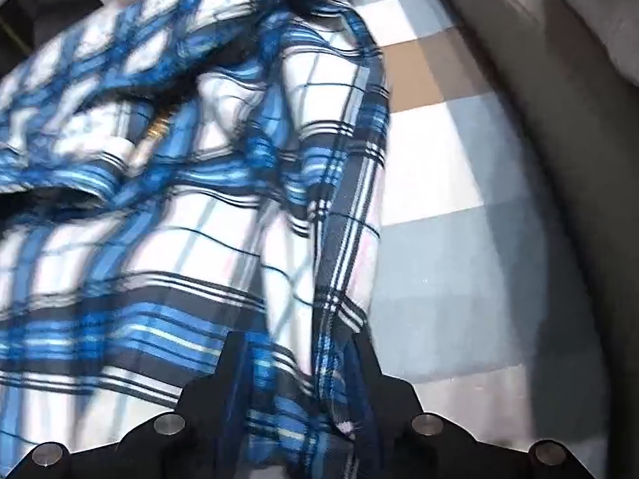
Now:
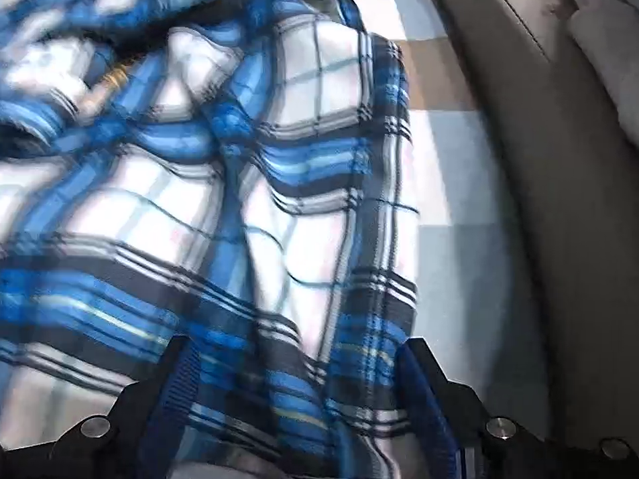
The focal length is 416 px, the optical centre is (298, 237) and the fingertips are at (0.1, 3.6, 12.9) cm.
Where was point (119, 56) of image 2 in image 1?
[156, 111]
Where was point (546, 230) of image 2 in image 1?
[582, 197]
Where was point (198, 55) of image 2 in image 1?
[226, 96]
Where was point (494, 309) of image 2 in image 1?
[535, 281]
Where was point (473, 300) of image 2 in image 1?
[512, 275]
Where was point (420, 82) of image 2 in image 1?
[435, 75]
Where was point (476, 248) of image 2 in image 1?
[509, 224]
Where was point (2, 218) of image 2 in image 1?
[72, 271]
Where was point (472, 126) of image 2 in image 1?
[491, 108]
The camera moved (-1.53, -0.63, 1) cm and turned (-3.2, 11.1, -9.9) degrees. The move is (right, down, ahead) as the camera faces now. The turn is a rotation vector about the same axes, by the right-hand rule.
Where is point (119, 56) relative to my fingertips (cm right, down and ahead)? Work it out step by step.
Match in image 1: (156, 111)
Lens distortion: too large to triangulate
Estimated depth: about 22.2 cm
Right of the camera: about -11.1 cm
Down from the camera: about -11.2 cm
Offset = (right, down, depth) - fingertips = (-11.1, -11.2, 22.2) - (0.1, 3.6, 12.9) = (-11.2, -14.8, 9.3) cm
Between the fingers? no
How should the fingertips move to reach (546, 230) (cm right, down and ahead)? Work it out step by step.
Match in image 1: (582, 197)
Lens distortion: too large to triangulate
Estimated depth: about 13.7 cm
Right of the camera: about 9.4 cm
Down from the camera: about -0.3 cm
Offset = (right, down, depth) - fingertips = (9.4, -0.3, 13.7) - (0.1, 3.6, 12.9) = (9.3, -3.9, 0.8) cm
Between the fingers? no
